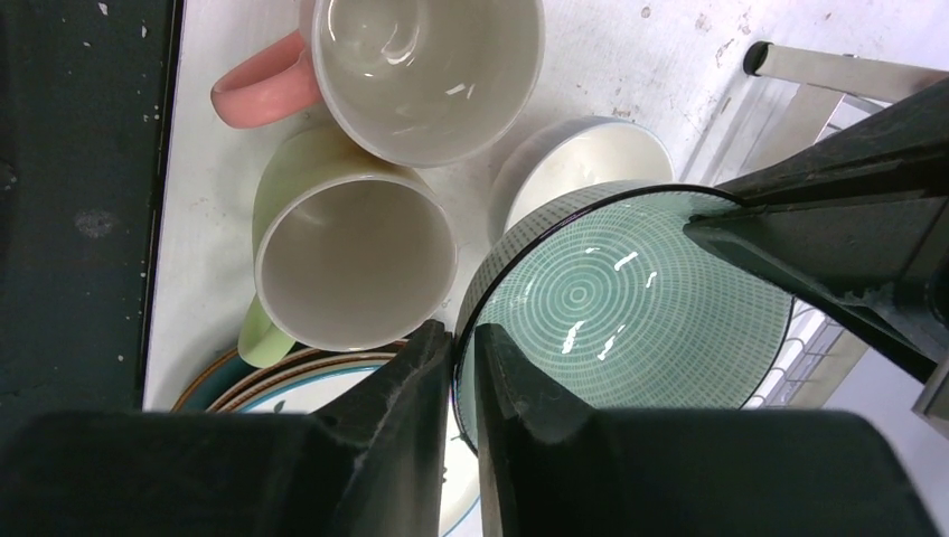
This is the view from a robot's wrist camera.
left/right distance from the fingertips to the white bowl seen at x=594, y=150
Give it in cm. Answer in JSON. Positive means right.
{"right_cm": 8.4}
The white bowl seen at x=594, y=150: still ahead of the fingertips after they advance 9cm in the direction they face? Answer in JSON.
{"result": true}
